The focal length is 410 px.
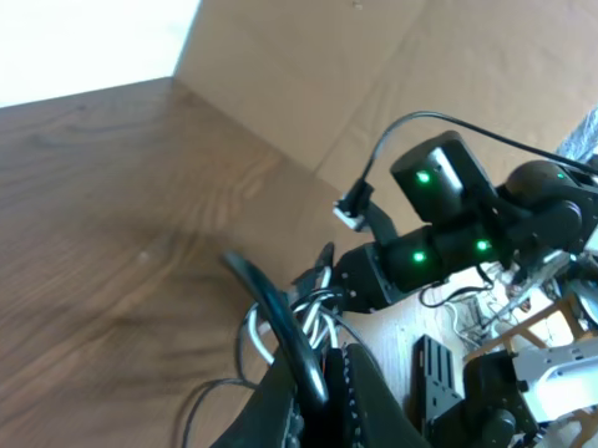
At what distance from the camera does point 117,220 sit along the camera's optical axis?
1.830 ft

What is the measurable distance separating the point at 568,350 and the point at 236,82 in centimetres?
84.7

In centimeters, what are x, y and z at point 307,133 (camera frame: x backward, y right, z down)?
(-97.3, 2.1, -21.6)

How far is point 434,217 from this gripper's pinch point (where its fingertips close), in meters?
0.284

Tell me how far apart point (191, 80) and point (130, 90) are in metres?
0.179

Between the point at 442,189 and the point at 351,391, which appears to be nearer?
the point at 351,391

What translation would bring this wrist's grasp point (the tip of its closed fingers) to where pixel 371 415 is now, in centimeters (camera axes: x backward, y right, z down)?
(3.3, 0.6, -0.4)

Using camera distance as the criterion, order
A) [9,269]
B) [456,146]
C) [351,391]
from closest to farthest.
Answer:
[351,391]
[456,146]
[9,269]

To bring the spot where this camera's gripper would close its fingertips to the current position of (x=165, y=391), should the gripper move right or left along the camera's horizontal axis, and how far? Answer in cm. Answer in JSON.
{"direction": "left", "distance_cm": 13.9}

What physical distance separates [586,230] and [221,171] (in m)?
0.627

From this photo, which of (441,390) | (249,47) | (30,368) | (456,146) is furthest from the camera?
(249,47)

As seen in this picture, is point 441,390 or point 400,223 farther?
point 400,223

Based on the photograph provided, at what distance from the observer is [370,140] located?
0.941 metres

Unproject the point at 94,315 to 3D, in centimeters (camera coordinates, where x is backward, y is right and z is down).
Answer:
(-43.8, -21.5, 9.6)

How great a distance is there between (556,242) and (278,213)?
53.8cm

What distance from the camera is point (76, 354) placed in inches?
15.72

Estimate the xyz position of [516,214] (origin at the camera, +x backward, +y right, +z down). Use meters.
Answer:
(-0.317, 0.177, -0.008)

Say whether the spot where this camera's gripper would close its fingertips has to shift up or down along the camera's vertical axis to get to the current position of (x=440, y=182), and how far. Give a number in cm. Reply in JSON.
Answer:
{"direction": "up", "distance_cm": 6.9}

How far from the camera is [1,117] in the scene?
1.965 ft

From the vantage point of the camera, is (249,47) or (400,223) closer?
(249,47)

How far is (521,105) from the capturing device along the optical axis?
0.821 m

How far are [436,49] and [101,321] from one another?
77.6cm

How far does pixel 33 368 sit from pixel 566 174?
0.495 meters

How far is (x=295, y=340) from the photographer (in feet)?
0.257

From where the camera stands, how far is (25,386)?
0.358m

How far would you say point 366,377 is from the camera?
74 mm

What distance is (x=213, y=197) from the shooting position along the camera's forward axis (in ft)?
2.352
